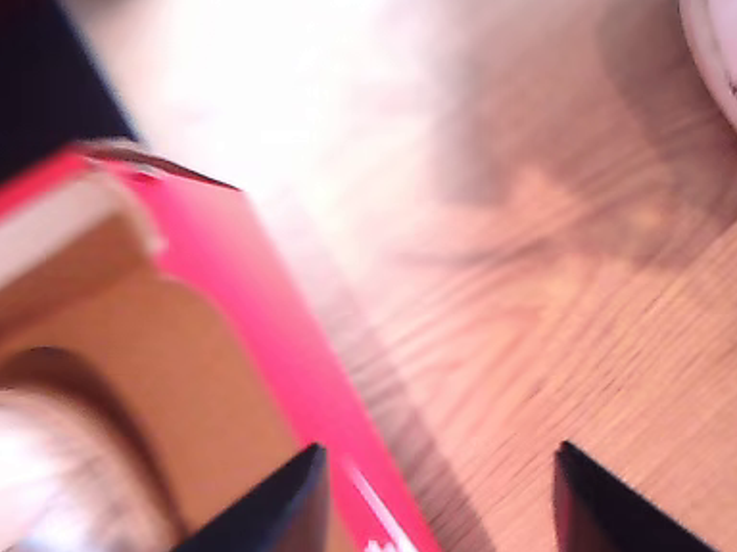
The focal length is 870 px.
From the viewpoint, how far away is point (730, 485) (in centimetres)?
31.4

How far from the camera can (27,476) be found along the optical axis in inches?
12.95

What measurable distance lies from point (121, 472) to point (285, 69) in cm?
17.4

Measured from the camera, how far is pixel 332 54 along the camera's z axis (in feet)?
1.186

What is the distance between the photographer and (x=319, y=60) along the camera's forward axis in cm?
36.3

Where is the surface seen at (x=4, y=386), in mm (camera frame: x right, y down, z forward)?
(-145, 45, 363)

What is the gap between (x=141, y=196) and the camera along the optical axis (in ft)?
0.851

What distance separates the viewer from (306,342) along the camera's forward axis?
32.4 centimetres

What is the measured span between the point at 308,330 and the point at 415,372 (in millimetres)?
46

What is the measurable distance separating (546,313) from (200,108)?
6.63 inches

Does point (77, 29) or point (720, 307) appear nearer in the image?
point (720, 307)

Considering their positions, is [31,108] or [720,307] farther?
[31,108]

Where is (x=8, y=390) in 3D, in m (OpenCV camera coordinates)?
(-0.141, 0.045, 0.356)

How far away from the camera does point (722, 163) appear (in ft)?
1.052

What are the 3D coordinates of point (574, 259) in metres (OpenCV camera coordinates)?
(0.080, -0.006, 0.332)

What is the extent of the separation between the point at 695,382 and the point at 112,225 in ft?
0.697

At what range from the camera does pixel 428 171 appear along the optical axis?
0.349 meters

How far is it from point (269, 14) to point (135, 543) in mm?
217

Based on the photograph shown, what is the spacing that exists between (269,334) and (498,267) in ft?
0.326

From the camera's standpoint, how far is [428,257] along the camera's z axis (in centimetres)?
34.7
